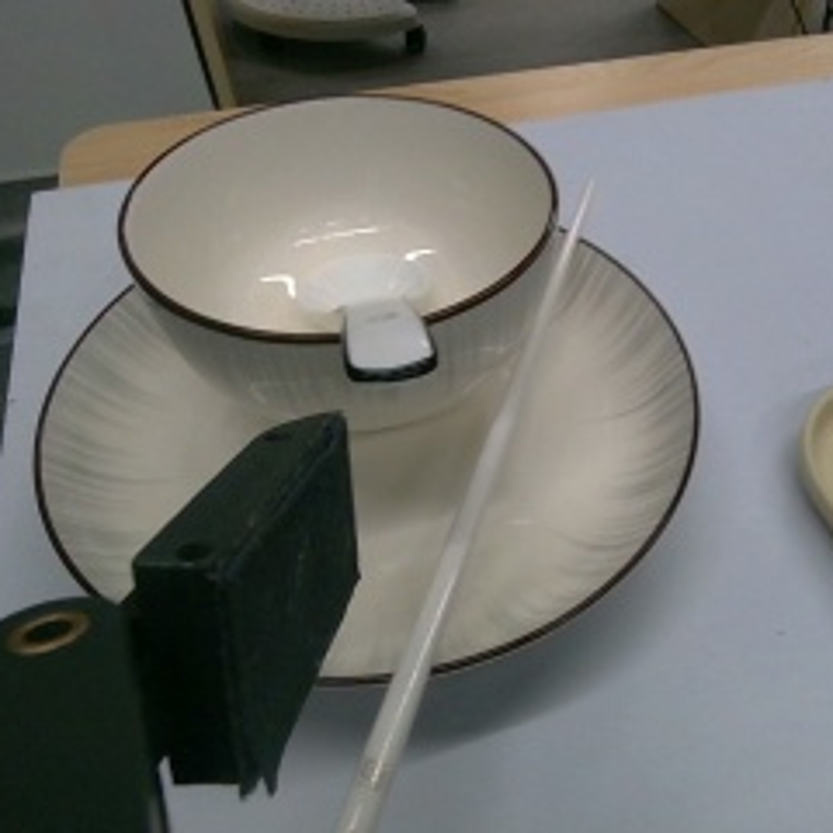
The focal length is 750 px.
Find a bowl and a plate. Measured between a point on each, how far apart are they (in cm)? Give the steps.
Bowl: pixel (338, 223), depth ≈ 24.8 cm
Plate: pixel (144, 428), depth ≈ 22.4 cm
Gap across the image ≈ 8.5 cm
Depth gap = 24.8 - 22.4 = 2.4 cm
Distance = √(gap across the image² + depth gap²) = √(8.5² + 2.4²) = 8.8 cm
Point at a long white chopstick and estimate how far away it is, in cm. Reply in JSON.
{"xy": [407, 678], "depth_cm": 15.3}
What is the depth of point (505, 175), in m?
0.230
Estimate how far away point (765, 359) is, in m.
0.270
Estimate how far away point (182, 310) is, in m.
0.170
